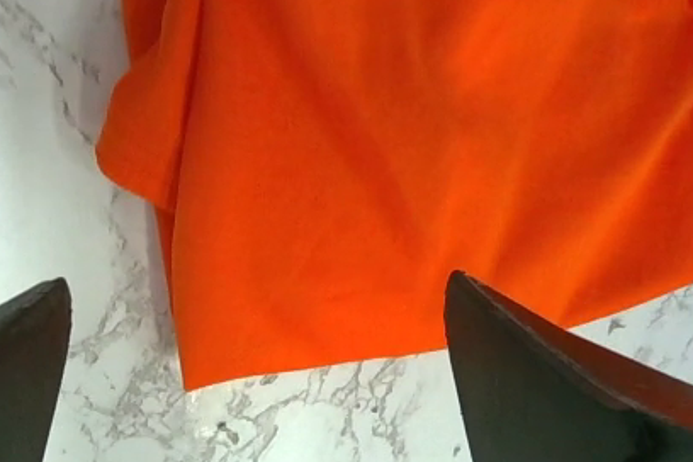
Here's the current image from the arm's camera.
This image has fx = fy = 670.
whats the distance gripper tips -> the shirt at [440, 90]
Roughly is fine. 4 inches.
